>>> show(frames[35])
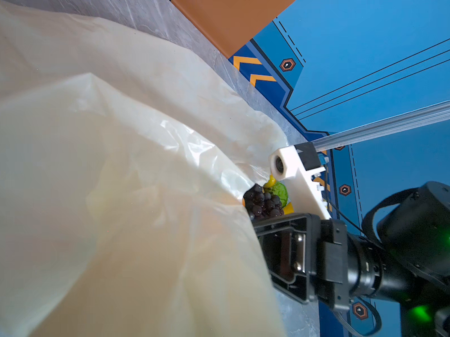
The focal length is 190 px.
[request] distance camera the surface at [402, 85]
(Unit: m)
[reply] About 0.589 meters.
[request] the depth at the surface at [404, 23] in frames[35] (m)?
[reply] About 0.445 meters.
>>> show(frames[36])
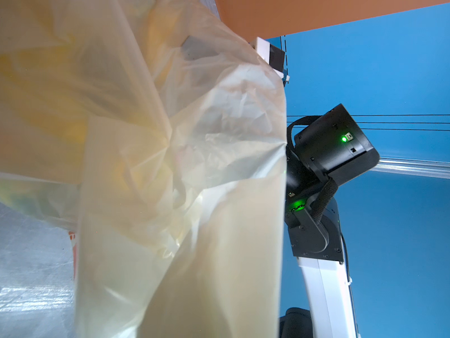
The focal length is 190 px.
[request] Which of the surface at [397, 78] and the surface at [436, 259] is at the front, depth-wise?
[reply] The surface at [397, 78].
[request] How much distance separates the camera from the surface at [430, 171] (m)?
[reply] About 0.796 meters.
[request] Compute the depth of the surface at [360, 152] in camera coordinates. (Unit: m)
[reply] About 0.199 meters.
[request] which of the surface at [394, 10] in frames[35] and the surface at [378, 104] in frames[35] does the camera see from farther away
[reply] The surface at [378, 104] in frames[35].
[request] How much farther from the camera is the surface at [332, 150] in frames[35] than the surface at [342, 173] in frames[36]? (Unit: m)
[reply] 0.662 meters.
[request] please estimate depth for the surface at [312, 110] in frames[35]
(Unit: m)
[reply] About 0.738 meters.
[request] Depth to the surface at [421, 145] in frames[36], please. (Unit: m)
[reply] About 0.740 meters.
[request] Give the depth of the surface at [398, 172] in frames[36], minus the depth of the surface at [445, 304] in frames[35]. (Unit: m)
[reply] 0.679 meters.
